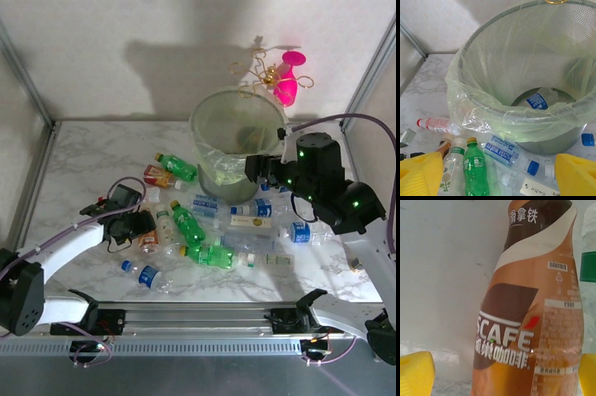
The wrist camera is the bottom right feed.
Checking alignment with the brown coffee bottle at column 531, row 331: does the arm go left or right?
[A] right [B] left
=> [A] right
